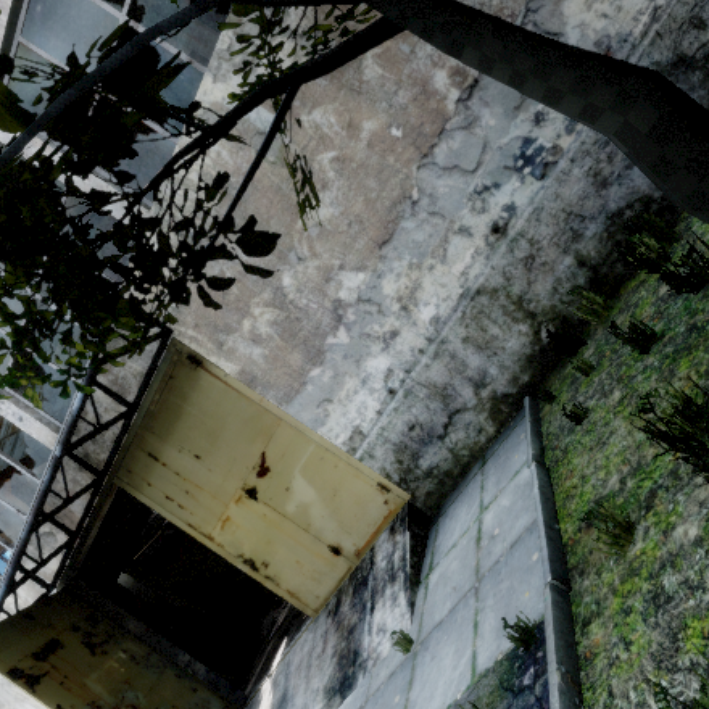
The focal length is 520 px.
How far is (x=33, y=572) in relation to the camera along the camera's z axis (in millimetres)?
8186

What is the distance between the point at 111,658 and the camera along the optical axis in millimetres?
8483

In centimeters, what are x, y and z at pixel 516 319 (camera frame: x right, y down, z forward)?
(193, -41, 602)

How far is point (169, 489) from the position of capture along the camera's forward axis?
321 inches

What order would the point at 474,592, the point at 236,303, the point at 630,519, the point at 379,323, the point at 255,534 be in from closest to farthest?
the point at 630,519, the point at 474,592, the point at 379,323, the point at 236,303, the point at 255,534

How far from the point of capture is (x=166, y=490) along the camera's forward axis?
8191 mm

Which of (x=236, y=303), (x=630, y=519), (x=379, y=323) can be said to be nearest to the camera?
(x=630, y=519)

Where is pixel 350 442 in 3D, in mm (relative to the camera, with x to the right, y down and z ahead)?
(-41, 1199, 7114)

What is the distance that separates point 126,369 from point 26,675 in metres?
4.13

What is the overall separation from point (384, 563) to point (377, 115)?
18.2ft

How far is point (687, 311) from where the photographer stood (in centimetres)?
393

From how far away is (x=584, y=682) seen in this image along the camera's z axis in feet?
8.74

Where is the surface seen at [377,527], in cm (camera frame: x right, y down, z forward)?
(35, 246, 740)

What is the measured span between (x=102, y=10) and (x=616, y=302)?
10.8 m

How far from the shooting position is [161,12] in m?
8.84

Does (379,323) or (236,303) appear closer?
(379,323)

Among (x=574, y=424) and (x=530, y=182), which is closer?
(x=574, y=424)

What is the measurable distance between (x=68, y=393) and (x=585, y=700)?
15.8 feet

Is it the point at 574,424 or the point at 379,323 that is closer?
the point at 574,424

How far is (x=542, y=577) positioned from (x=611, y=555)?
32.4 inches

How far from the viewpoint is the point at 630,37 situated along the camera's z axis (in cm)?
489

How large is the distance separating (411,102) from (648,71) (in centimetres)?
369

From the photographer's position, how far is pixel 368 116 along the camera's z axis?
5.75 m
